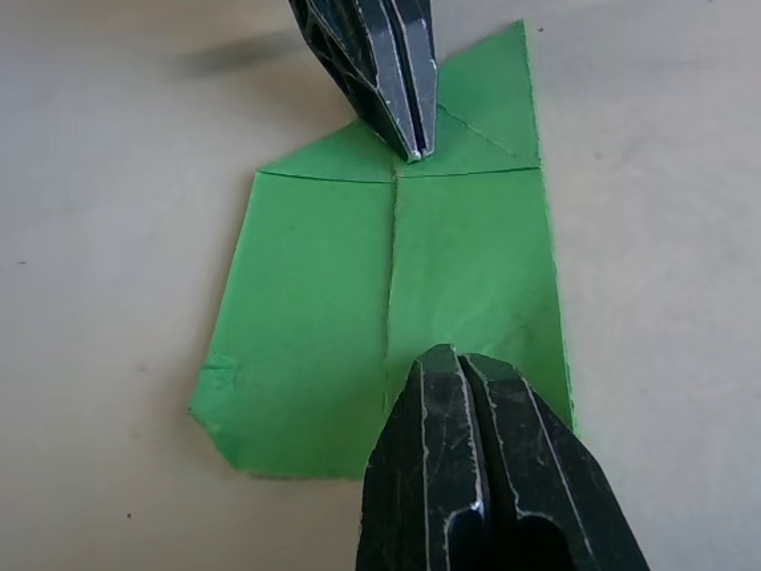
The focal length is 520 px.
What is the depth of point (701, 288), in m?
0.111
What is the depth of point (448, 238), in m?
0.122
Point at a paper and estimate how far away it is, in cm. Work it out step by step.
Position in the image: (373, 259)
Edges: (228, 278), (548, 236)
Apparent size = sqrt((548 - 228)^2 + (278 - 236)^2) = 323 px
Real size ≈ 7.2 cm
Depth = focal length * real size / apparent size = 520 * 7.2 / 323 = 11.6 cm
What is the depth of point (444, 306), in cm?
11.9
